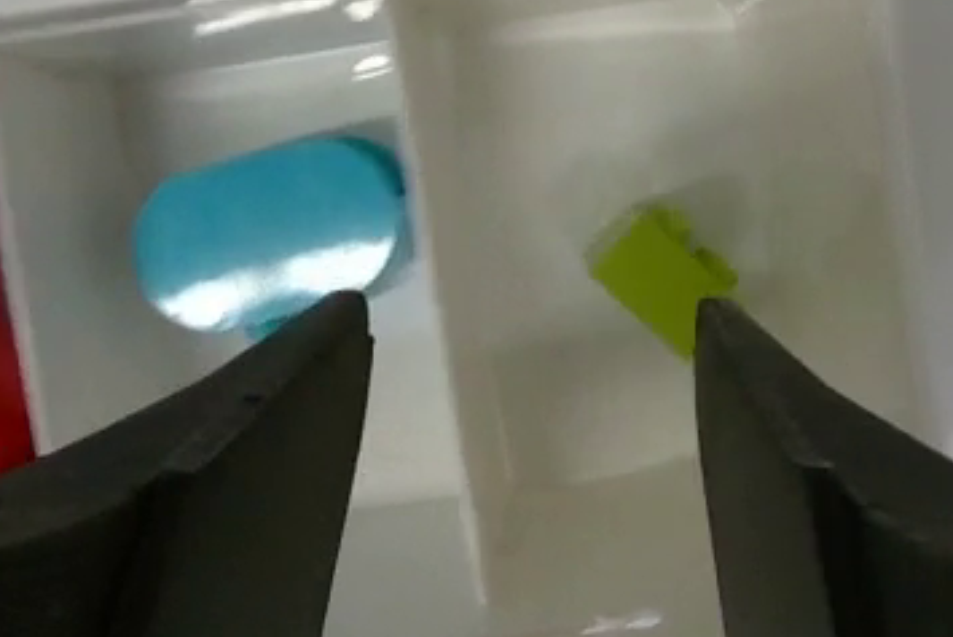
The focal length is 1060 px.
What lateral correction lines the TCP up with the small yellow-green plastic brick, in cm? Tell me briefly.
Probably 2.4 cm to the right.
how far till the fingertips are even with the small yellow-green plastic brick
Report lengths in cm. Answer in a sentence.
That'd be 6.1 cm.
